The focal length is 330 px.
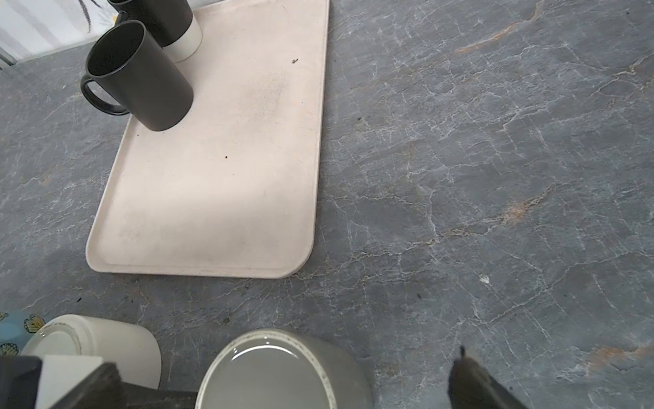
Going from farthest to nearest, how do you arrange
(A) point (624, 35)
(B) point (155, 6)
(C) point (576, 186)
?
(B) point (155, 6) → (A) point (624, 35) → (C) point (576, 186)

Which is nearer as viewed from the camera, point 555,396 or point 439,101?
point 555,396

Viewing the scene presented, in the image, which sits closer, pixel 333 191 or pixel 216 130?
pixel 333 191

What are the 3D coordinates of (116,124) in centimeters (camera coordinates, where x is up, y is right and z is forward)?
(10.8, -30.4, 44.1)

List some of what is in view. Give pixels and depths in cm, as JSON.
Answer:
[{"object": "tray", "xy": [234, 195], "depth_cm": 34.3}]

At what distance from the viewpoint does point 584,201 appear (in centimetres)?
27.7

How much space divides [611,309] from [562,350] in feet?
0.14

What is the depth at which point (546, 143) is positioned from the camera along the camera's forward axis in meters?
0.30

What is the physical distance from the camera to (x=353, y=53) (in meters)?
0.39

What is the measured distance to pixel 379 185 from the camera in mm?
316

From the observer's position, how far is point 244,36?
1.439 feet

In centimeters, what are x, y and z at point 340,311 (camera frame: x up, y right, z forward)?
(-8.2, 0.9, 28.2)

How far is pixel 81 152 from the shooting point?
17.20 inches

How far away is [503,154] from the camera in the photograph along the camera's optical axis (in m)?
0.30

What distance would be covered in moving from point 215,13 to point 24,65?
450mm

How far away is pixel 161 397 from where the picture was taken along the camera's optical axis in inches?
7.46

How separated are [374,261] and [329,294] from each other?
0.05m

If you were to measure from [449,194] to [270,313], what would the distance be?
0.596 feet
